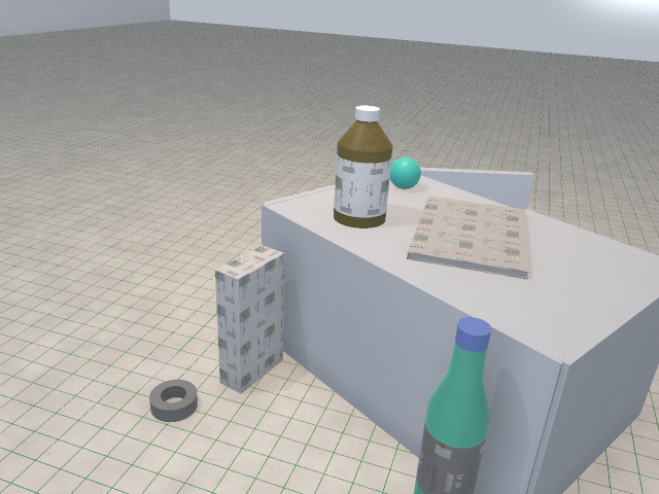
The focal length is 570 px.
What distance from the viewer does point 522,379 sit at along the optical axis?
0.530 meters

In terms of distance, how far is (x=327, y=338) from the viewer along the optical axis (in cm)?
75.3

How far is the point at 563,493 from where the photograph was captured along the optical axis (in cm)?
63.8

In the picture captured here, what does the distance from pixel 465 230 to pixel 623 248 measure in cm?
19.8

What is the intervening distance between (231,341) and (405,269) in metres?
0.248

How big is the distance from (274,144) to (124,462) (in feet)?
4.328

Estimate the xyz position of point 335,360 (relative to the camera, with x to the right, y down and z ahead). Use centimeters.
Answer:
(0.7, 15.0, 75.3)

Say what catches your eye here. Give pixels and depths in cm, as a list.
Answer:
- book [472, 237]: 70.5 cm
- bottle [362, 172]: 70.3 cm

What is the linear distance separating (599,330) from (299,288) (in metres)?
0.377

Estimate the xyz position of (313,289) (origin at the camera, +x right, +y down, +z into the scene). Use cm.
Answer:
(-2.1, 5.6, 74.9)

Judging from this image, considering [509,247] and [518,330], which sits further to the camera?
[509,247]

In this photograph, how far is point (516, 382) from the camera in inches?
21.13

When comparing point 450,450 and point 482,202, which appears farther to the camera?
point 482,202

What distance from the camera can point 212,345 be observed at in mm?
854

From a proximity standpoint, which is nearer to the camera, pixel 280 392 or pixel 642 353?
pixel 642 353

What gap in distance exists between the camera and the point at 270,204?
0.794m

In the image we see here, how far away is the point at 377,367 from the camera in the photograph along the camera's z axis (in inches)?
27.15

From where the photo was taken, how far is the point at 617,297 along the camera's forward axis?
604mm
